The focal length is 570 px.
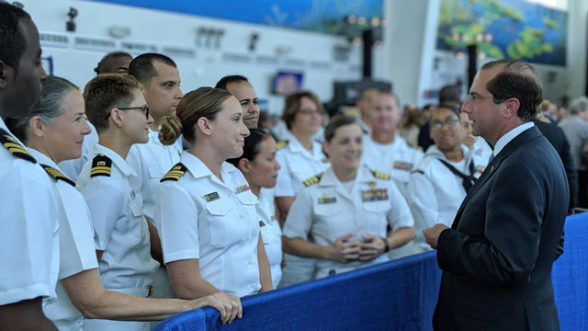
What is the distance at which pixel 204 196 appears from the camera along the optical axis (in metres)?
1.90

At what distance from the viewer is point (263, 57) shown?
11227 millimetres

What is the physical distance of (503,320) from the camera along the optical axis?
1.82 metres

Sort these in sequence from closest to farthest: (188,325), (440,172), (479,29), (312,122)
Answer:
(188,325), (440,172), (312,122), (479,29)

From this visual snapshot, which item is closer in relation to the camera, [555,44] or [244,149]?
[244,149]

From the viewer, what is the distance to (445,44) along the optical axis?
47.0 ft

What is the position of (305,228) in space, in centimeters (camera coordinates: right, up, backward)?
(6, -34, -306)

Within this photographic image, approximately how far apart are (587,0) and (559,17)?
1.04 meters

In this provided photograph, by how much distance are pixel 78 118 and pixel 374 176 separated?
182cm

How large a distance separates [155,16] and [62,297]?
855 centimetres

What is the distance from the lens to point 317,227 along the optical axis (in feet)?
10.1

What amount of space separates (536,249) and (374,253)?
1.26 meters

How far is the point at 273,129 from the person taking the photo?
8320 millimetres

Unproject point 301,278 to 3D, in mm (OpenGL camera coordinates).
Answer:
(43, -620, -3137)

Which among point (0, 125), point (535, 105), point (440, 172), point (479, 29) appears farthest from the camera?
point (479, 29)

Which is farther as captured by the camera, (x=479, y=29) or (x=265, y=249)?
(x=479, y=29)

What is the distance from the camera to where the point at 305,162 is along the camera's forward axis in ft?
13.2

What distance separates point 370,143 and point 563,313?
215cm

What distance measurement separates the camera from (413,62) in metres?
13.8

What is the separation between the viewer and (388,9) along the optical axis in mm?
14141

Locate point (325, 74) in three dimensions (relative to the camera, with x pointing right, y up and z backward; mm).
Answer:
(698, 1992, -12539)

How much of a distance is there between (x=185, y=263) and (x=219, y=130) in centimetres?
47

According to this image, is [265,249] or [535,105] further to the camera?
[265,249]
